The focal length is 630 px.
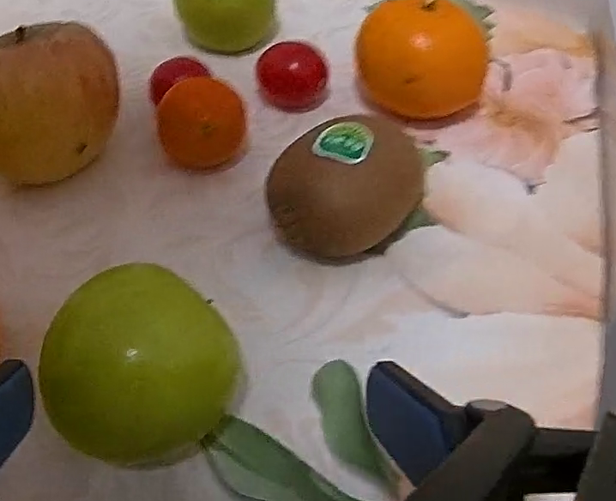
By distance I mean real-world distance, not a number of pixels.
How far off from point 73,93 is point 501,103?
193 mm

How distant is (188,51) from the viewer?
0.321 meters

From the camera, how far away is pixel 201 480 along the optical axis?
6.95 inches

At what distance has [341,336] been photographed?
0.209 metres

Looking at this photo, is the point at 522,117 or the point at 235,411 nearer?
the point at 235,411

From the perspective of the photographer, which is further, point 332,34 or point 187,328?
point 332,34

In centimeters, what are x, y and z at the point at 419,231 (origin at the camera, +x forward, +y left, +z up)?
(23.8, -4.2, 0.7)

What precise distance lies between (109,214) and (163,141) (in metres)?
0.037

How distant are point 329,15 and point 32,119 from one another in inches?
7.35

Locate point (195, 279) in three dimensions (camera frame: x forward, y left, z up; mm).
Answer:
(224, 40, -10)

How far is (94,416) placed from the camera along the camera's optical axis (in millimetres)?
151

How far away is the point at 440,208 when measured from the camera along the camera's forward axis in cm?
24.7

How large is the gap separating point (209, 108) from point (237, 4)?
0.082 meters

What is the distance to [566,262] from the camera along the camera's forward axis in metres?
0.225

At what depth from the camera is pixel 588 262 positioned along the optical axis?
224 mm

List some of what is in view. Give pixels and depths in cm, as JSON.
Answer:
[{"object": "green apple", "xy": [141, 362], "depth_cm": 15.2}]

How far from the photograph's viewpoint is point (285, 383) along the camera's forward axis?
0.649 feet

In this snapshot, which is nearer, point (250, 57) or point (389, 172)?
point (389, 172)
